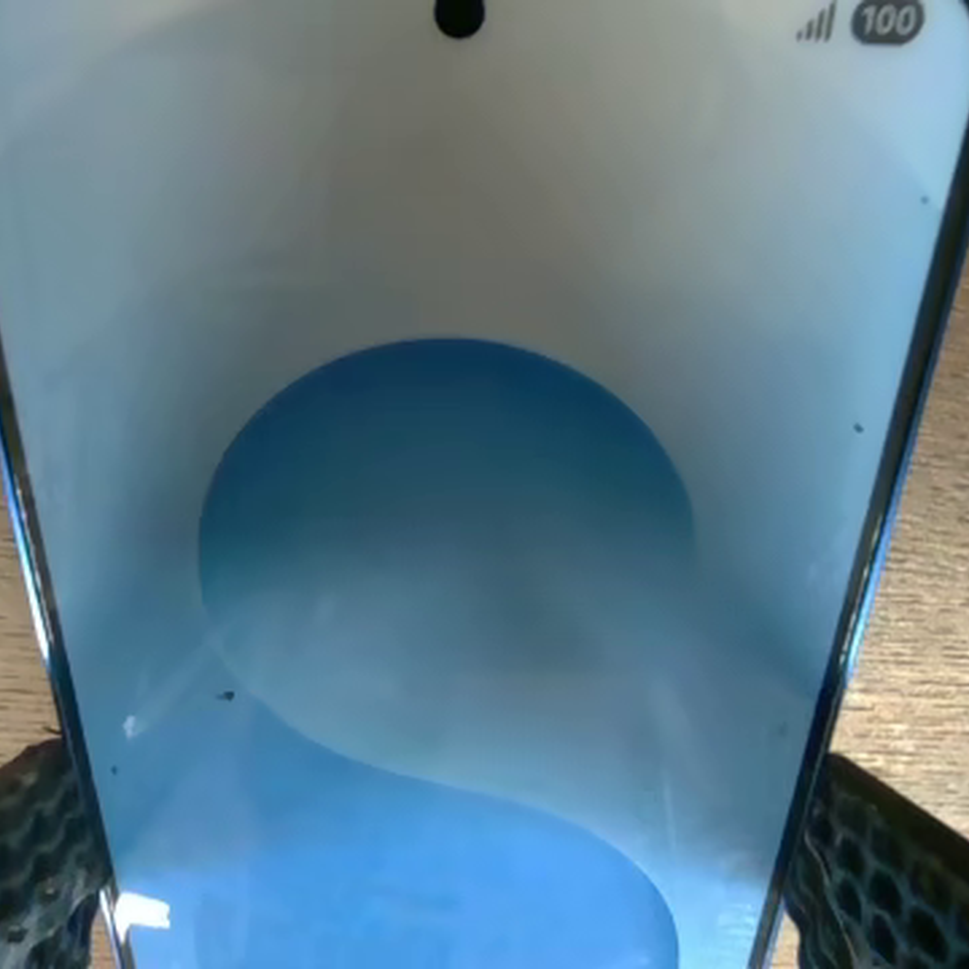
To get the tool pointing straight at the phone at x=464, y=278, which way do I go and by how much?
Shift 0.001m to the right and 0.057m up.
